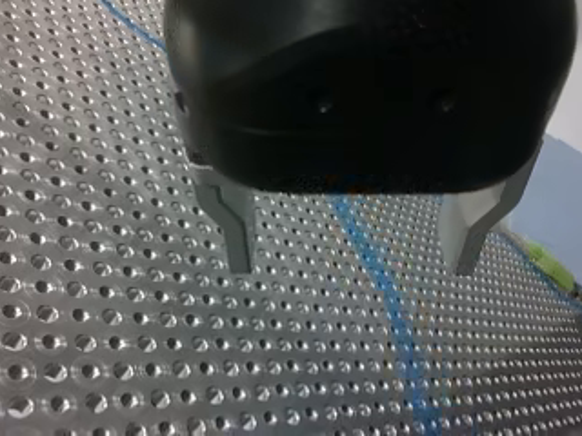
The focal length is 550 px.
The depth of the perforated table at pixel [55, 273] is 10.1 inches.
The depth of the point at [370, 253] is 17.7 inches.
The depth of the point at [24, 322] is 9.0 inches.
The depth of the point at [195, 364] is 10.5 inches.
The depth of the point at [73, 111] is 13.7 inches.
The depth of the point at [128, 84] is 16.1 inches.
